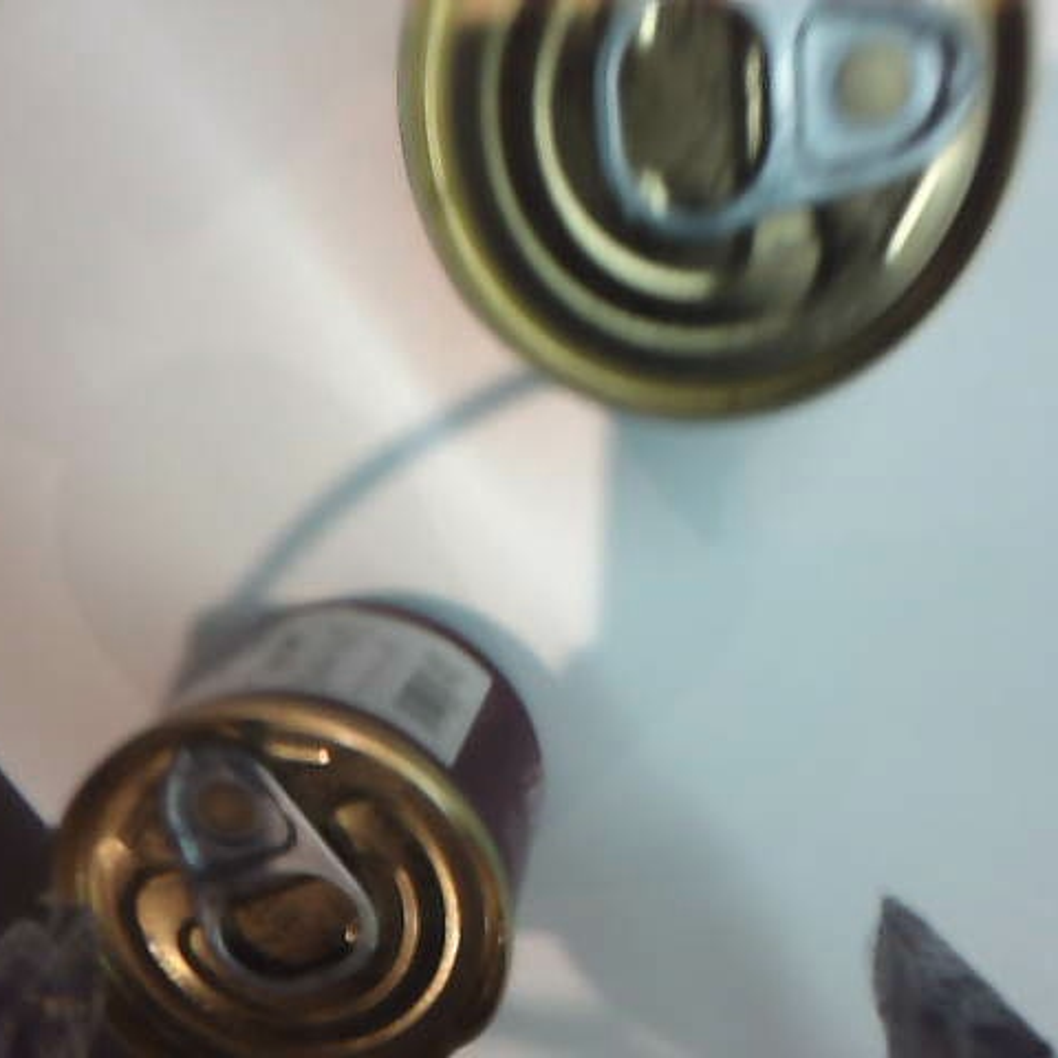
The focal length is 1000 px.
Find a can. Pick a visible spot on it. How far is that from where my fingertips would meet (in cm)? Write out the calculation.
Where the fingertips would meet: at (487, 916), depth ≈ 9.6 cm
Can: at (693, 236), depth ≈ 9.3 cm
Forward = object depth - fingertip depth = 9.3 - 9.6 = -0.3 cm
Right of the fingertips ≈ 1.9 cm
Down from the fingertips ≈ -6.4 cm
Total distance = √(forward² + right² + down²) = √((-0.3)² + 1.9² + (-6.4)²) = 6.7 cm
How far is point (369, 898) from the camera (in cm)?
11.4
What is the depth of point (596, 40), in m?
0.090
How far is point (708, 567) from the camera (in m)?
0.137
